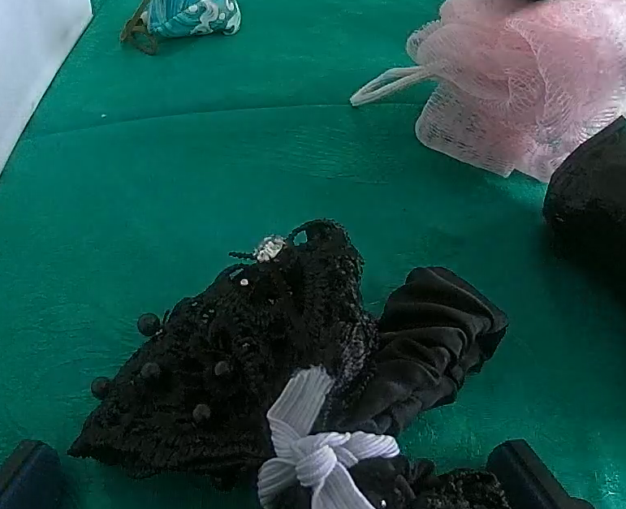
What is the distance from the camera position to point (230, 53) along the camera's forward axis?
0.794ft

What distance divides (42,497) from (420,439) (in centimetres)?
9.1

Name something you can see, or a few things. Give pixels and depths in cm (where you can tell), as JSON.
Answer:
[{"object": "teal patterned pouch", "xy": [195, 4], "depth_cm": 24.0}, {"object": "green cloth", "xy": [183, 166], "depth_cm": 17.8}, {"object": "pink mesh bath sponge", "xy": [540, 69]}, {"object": "white band", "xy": [345, 475]}]

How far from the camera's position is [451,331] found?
11.1cm

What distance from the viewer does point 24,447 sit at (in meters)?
0.09

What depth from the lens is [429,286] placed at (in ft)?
0.40

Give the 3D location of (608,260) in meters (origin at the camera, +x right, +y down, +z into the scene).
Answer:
(0.099, 0.000, 0.147)

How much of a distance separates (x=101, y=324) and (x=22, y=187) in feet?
0.26

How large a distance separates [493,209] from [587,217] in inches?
1.49

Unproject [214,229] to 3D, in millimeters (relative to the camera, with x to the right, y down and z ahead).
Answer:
(-31, -8, 157)

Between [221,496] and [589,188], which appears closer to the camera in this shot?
[221,496]

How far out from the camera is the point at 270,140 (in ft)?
0.63

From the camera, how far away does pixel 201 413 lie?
3.93 inches

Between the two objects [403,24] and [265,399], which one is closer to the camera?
[265,399]

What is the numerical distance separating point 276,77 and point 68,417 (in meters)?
0.17

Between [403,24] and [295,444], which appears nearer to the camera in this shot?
[295,444]

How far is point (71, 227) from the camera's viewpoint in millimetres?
154

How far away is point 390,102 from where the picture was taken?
0.22m
